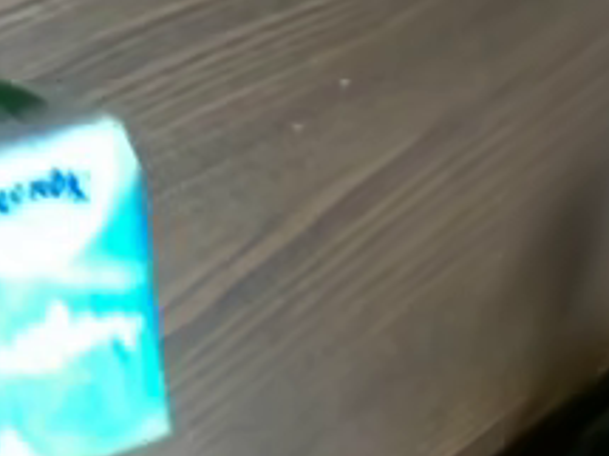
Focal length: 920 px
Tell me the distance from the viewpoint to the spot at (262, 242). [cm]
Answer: 35.4 centimeters.
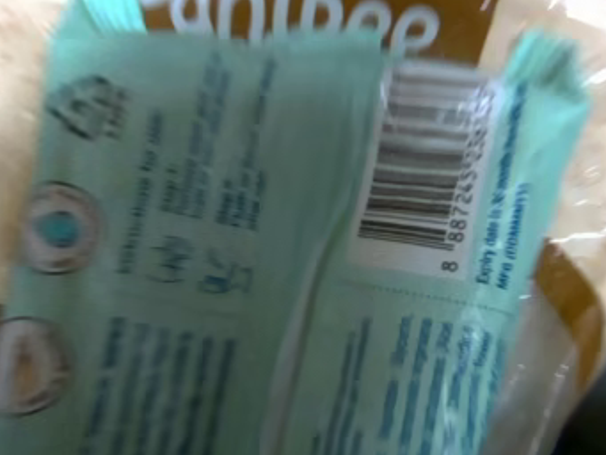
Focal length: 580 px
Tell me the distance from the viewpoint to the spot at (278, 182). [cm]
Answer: 8.0 centimeters.
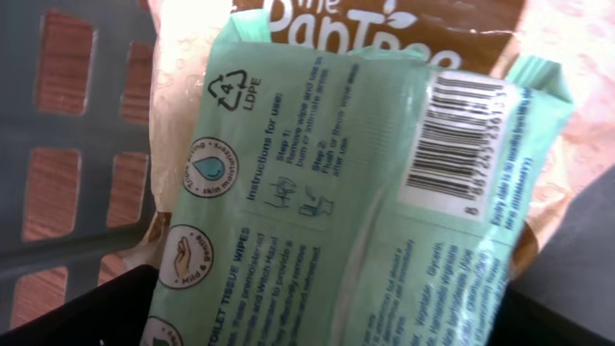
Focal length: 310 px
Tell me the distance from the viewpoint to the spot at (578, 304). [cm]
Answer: 8.8 centimeters.
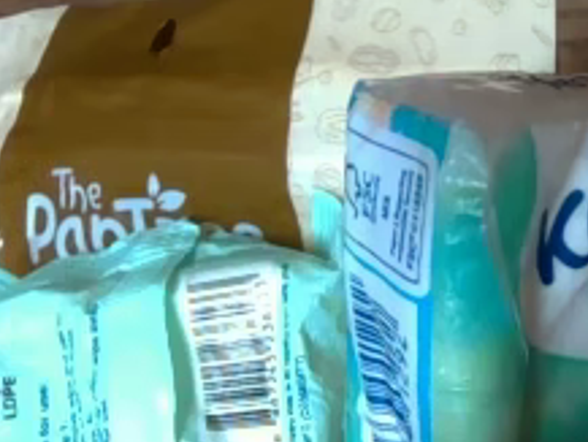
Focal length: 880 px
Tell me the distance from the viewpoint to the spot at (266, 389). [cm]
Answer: 13.9 centimeters.
